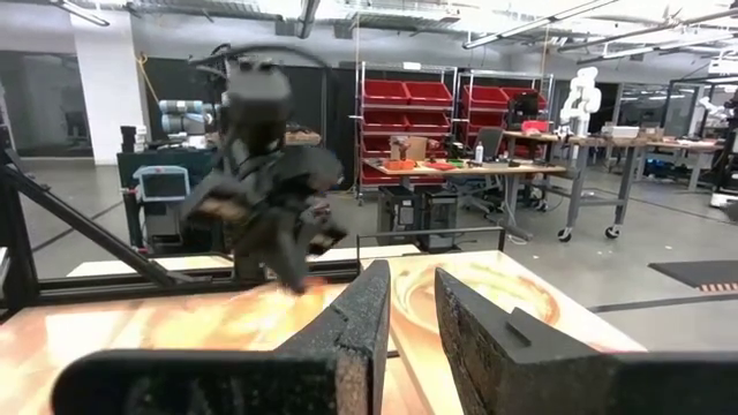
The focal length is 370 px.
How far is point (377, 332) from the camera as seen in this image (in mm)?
71

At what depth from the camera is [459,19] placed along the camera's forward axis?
15.528 ft

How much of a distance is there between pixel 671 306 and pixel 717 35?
4.758 metres

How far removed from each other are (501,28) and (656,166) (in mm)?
3371

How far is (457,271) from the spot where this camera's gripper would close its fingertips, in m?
0.341

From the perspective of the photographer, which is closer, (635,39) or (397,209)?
(397,209)

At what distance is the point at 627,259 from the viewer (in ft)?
9.886

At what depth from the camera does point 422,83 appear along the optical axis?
4380 millimetres

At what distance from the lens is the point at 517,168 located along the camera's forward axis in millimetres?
3117

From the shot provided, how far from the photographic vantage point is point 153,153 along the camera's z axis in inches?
93.95

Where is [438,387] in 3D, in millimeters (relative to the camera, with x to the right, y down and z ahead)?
(46, 121, 252)

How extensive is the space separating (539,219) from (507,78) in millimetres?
1948

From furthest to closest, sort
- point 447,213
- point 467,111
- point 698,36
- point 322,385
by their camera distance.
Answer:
point 698,36 > point 467,111 > point 447,213 > point 322,385

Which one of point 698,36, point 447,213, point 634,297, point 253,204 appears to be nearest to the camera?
point 253,204

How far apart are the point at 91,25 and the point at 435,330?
19.879ft

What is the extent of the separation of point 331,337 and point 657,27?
6.349 m

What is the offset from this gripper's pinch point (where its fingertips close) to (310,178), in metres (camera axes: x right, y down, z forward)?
(-0.071, -0.051, 0.271)

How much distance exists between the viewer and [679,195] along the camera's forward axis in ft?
16.743

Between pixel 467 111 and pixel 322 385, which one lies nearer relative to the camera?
pixel 322 385

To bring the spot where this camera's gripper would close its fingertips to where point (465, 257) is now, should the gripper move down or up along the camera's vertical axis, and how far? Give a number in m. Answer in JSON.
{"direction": "down", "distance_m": 0.043}

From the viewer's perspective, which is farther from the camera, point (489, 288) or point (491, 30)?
point (491, 30)

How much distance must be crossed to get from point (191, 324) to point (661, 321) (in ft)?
8.524

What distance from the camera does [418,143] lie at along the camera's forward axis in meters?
3.275

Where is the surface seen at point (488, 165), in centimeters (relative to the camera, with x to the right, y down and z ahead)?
(101.9, -38.5, 322.3)

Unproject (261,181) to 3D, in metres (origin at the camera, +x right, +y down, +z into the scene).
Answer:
(-0.106, -0.028, 0.363)

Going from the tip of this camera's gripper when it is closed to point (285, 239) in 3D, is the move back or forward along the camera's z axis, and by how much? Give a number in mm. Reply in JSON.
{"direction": "forward", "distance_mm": 251}

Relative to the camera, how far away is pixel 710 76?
5054mm
